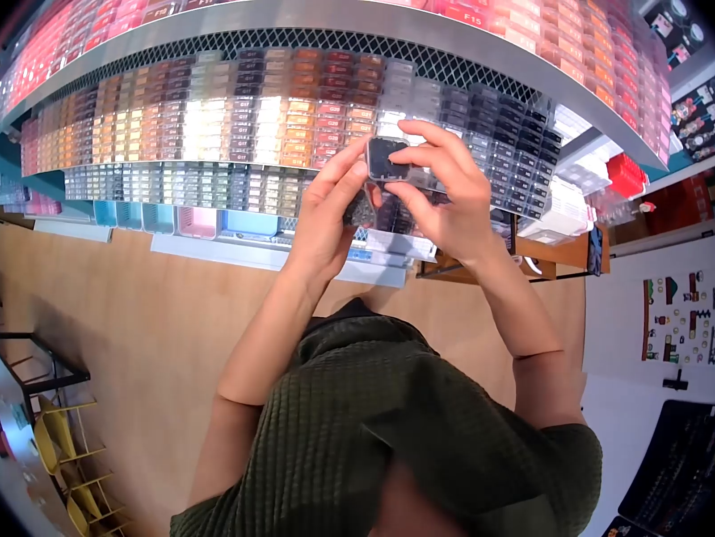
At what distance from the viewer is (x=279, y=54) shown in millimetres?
290

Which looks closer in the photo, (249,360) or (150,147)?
(249,360)

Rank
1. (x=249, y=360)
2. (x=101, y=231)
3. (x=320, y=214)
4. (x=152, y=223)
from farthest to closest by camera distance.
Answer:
1. (x=101, y=231)
2. (x=152, y=223)
3. (x=249, y=360)
4. (x=320, y=214)

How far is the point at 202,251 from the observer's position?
129.9cm

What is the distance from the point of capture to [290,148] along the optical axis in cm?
35.1

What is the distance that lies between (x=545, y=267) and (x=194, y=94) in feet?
3.822

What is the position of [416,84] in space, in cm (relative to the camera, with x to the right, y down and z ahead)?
(8.3, -25.6, 31.4)

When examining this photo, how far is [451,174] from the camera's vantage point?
0.208 metres

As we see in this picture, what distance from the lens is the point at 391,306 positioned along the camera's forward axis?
1.402 meters

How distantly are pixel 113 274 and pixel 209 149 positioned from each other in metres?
1.476

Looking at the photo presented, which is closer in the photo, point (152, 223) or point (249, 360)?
point (249, 360)

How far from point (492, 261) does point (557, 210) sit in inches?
15.10

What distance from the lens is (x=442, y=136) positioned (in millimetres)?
217

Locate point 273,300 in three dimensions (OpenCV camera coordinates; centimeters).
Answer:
(-8.9, 3.4, 28.2)

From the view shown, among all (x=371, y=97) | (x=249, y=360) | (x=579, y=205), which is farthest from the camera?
(x=579, y=205)

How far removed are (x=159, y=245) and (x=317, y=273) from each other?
1.382m

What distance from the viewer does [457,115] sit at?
0.329 m

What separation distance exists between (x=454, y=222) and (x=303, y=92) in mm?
273

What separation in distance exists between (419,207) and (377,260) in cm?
96.9

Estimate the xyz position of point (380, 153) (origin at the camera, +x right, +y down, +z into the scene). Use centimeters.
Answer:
(2.3, -11.1, 25.1)

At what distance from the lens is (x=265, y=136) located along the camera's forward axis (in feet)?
1.136

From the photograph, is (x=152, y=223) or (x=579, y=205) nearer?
(x=579, y=205)

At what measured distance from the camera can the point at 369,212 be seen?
279mm
